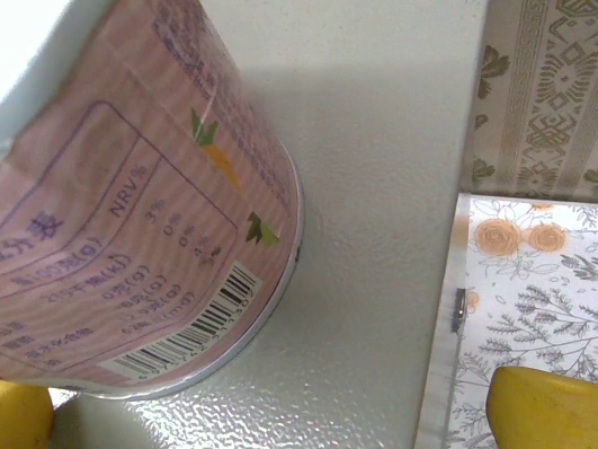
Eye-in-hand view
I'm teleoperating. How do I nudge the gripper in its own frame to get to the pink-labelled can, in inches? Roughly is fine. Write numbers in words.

one inch left, two inches up and one inch back

